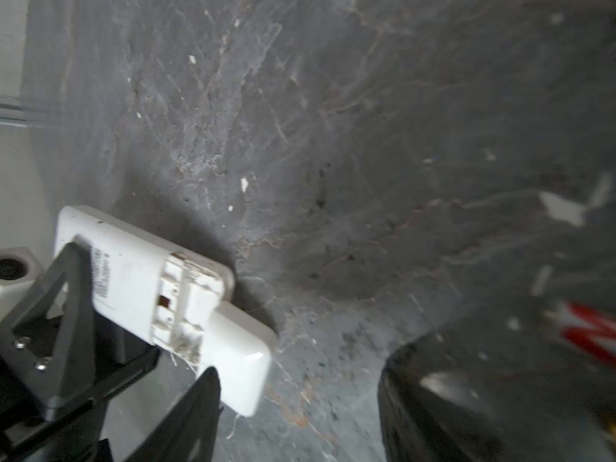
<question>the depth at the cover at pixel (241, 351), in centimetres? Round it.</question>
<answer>Somewhere near 12 cm.</answer>
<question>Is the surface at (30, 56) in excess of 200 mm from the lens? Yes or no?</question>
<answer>Yes</answer>
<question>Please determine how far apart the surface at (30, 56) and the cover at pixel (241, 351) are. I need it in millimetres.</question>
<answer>It comes to 476 mm.</answer>
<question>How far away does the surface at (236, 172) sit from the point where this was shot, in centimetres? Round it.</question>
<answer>Looks like 13 cm.</answer>
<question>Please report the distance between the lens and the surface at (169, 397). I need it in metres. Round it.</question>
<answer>Its depth is about 0.22 m.</answer>
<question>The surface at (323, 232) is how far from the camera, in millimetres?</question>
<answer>I'd say 103 mm.</answer>
